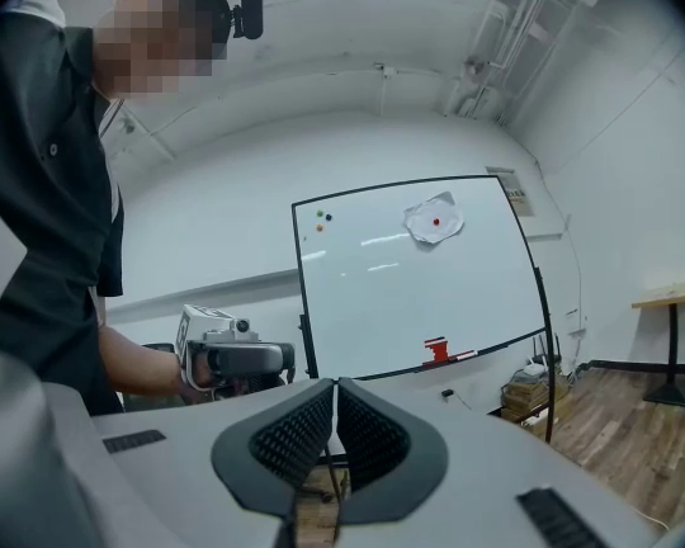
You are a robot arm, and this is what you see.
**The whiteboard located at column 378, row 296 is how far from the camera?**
approx. 2.7 ft

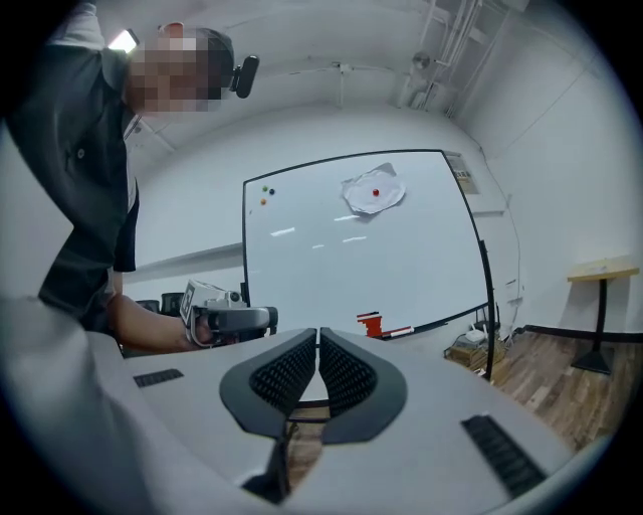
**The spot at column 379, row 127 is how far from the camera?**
approx. 4.3 ft

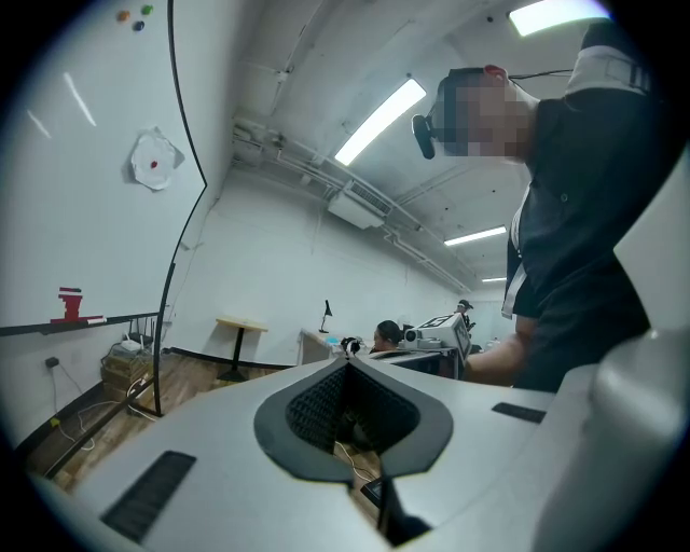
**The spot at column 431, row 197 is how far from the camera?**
approx. 9.2 ft

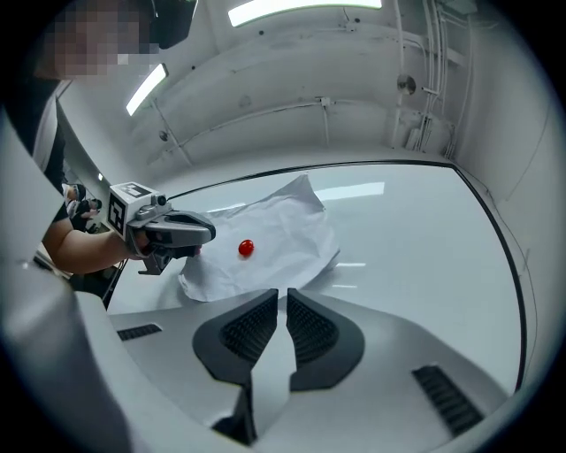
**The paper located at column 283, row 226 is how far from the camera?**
approx. 0.8 ft

